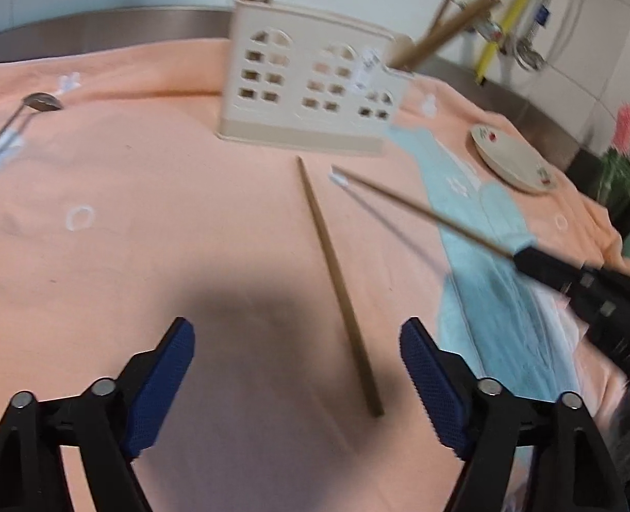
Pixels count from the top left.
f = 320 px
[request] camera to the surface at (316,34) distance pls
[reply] roughly 22.8 cm
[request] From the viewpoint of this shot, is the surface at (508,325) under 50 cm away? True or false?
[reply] true
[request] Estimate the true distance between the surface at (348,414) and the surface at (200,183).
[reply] roughly 20.8 cm
